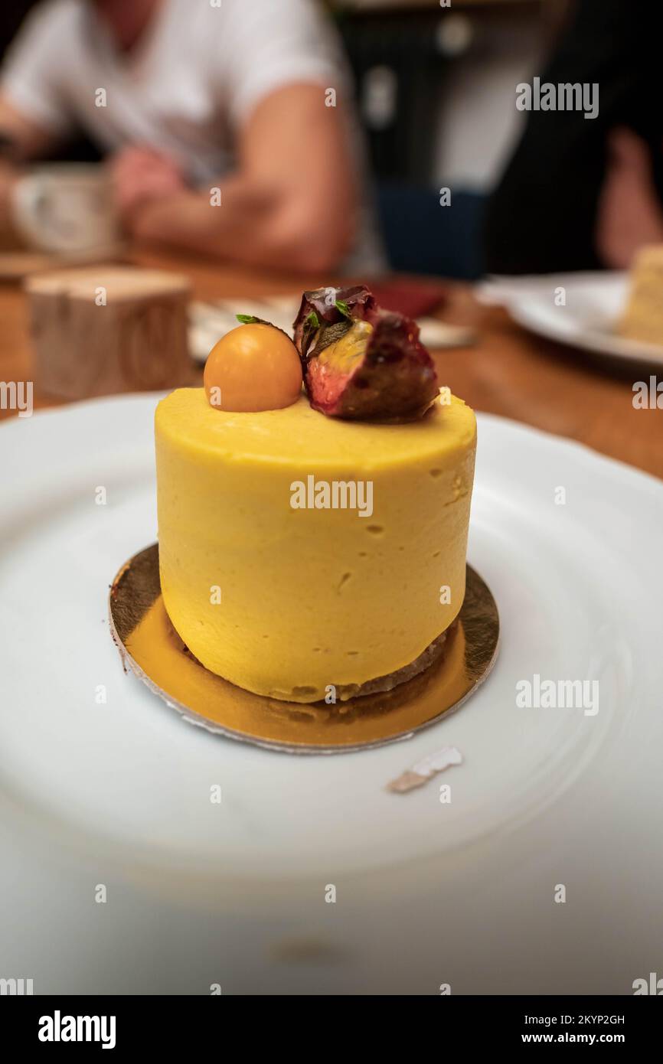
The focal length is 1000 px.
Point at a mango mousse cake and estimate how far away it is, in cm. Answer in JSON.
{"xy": [315, 504], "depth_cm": 19.8}
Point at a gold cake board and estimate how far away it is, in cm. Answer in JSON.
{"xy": [282, 716], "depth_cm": 20.8}
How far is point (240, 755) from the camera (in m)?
0.198
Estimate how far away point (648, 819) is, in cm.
17.7
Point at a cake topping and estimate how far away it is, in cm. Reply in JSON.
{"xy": [362, 357], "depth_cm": 19.6}
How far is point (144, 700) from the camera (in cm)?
21.1
